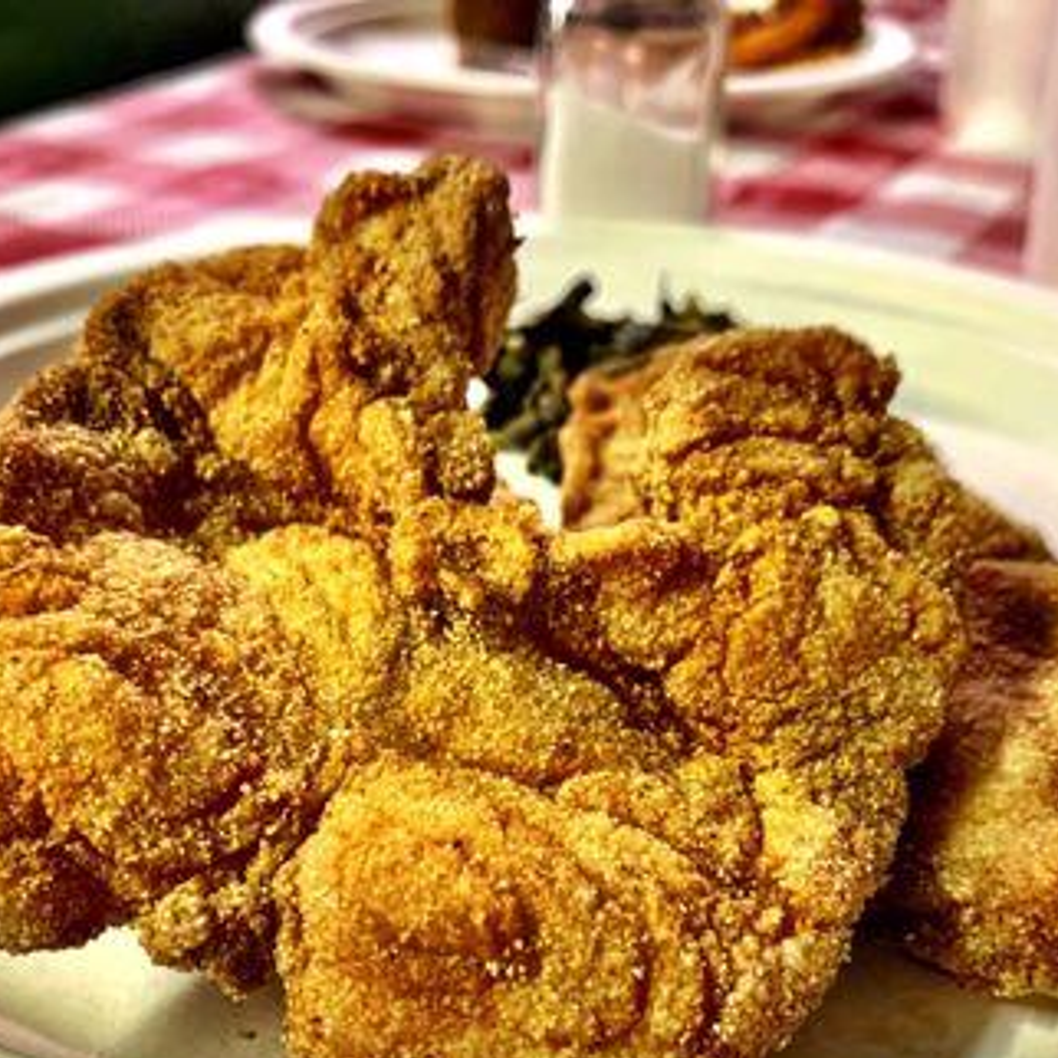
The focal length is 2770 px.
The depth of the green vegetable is 0.437 metres.
